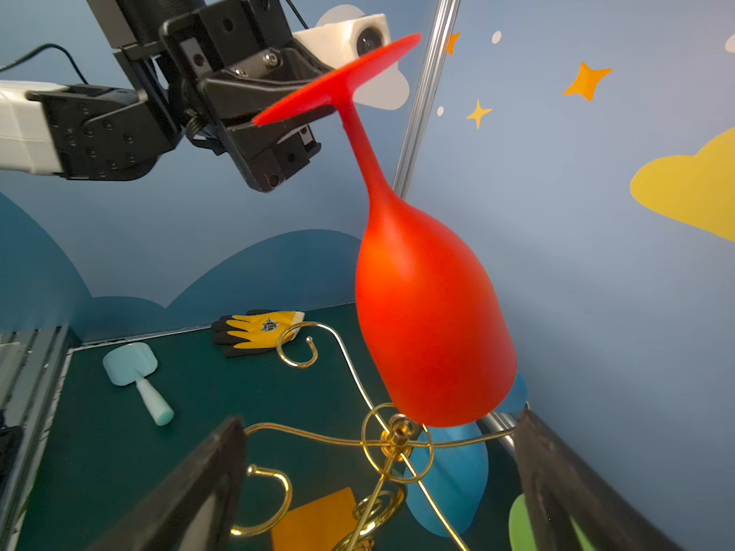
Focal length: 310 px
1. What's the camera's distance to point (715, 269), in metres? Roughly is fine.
roughly 0.37 metres
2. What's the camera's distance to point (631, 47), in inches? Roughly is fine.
roughly 16 inches
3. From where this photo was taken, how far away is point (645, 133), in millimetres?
roughly 410 millimetres
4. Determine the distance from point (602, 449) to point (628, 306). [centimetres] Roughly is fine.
roughly 22 centimetres
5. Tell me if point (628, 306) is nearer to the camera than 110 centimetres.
yes
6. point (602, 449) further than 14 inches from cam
yes
